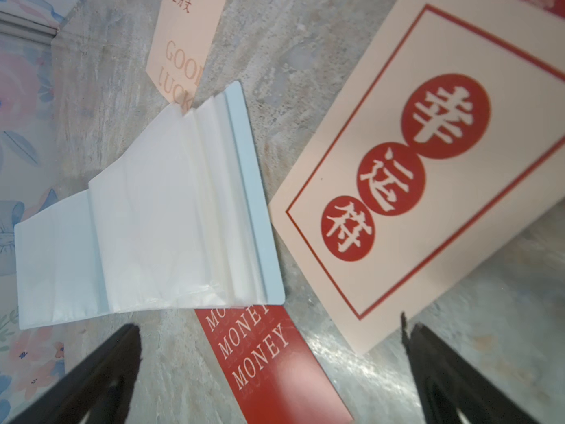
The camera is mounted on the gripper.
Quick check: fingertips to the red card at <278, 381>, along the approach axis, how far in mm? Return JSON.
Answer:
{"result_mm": 45}
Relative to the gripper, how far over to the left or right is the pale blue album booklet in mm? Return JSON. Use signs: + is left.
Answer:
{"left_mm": 114}
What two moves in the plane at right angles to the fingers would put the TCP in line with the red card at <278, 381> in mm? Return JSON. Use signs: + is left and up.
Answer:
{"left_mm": 1, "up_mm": -104}
